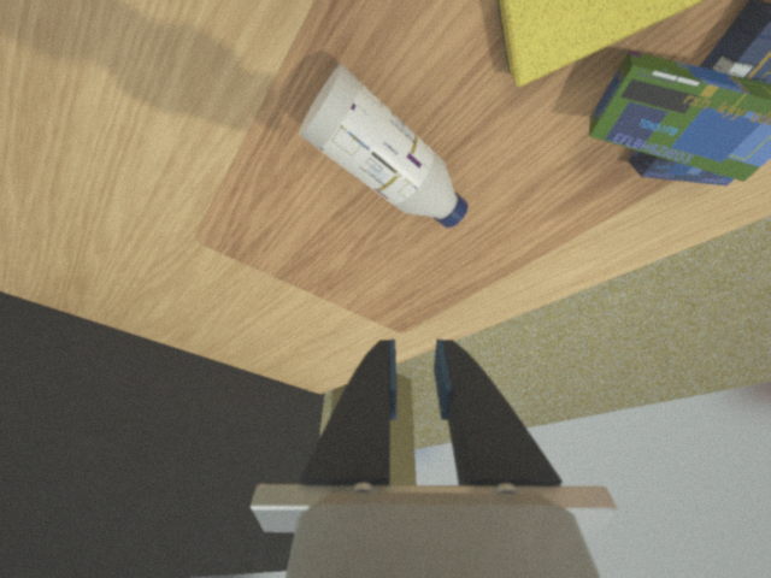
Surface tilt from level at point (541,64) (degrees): 0
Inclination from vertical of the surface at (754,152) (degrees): 66
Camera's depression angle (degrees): 38
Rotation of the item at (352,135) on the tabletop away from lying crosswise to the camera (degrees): 41
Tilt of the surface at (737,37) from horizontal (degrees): 90
